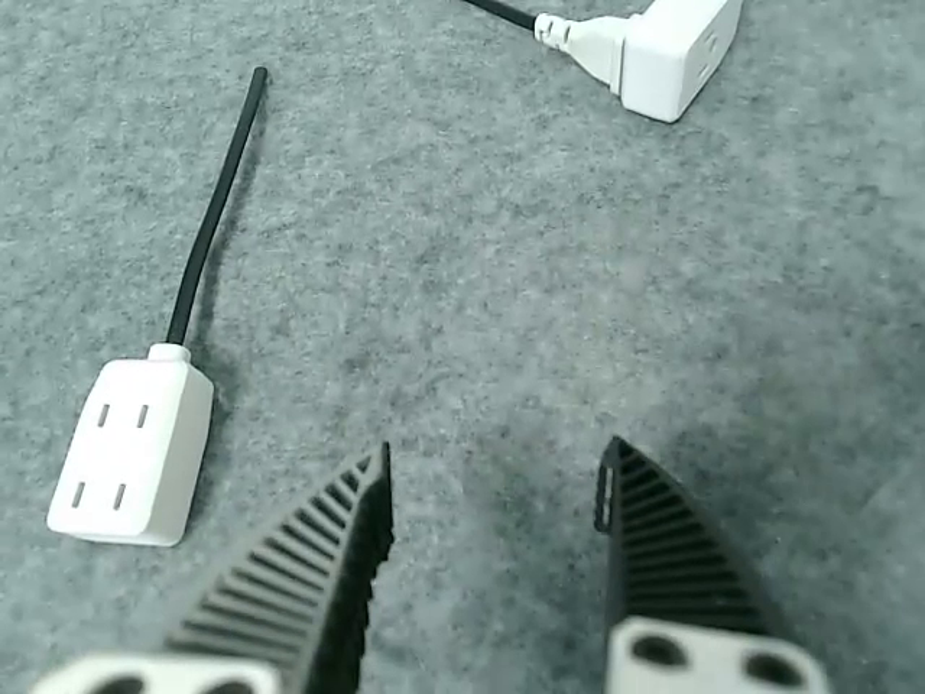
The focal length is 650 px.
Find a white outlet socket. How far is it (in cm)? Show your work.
Position in the image: (127, 451)
Edges: (111, 542), (160, 345)
Size in the image = sqrt((160 - 111)^2 + (542 - 345)^2) = 203 px
Actual size ≈ 5.0 cm
Depth = focal length * actual size / size in the image = 650 * 5.0 / 203 = 16.0 cm
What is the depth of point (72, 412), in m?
0.184
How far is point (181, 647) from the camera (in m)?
0.079
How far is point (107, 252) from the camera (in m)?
0.206
